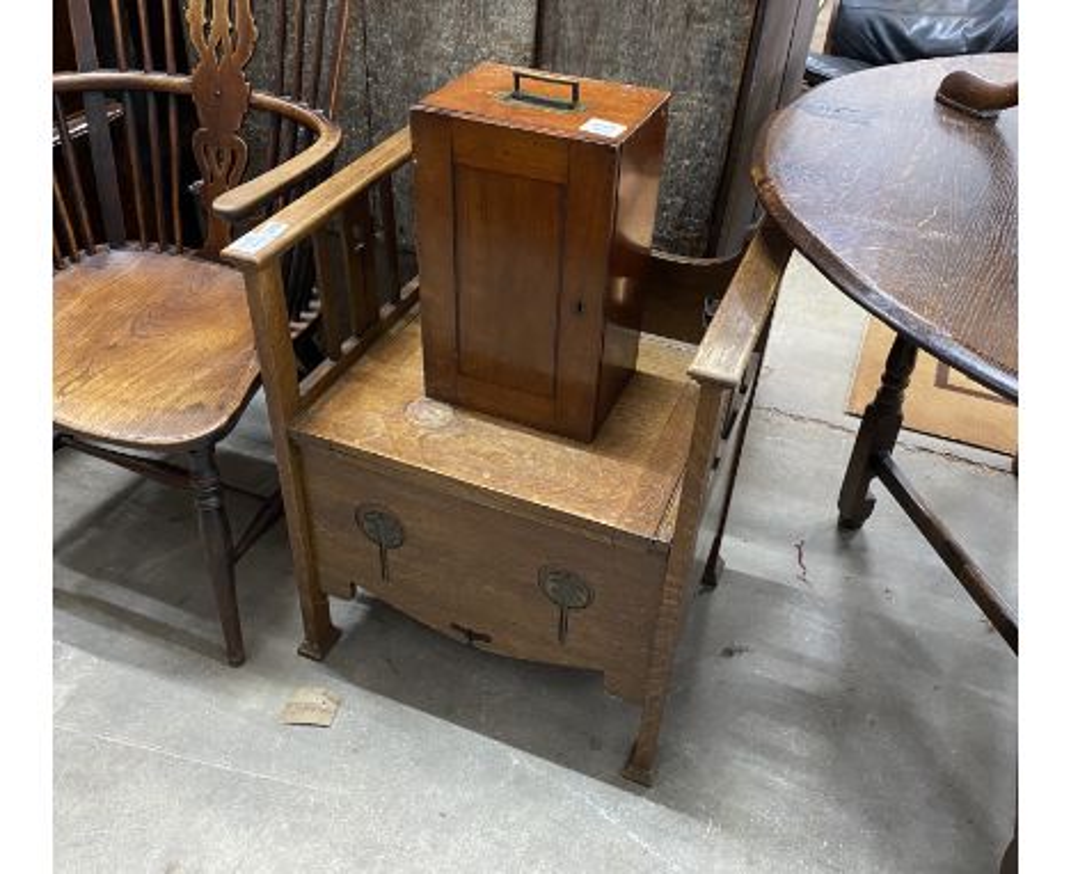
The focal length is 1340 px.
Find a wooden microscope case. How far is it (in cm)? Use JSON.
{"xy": [534, 243], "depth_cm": 155.1}
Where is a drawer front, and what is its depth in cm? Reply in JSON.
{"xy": [486, 573], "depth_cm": 171.8}
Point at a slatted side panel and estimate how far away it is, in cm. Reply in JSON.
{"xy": [358, 277], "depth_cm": 178.0}
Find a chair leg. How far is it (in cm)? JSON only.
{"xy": [218, 547], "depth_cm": 184.0}
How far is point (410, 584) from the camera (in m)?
1.80
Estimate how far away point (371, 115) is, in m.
2.12
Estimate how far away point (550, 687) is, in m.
1.95
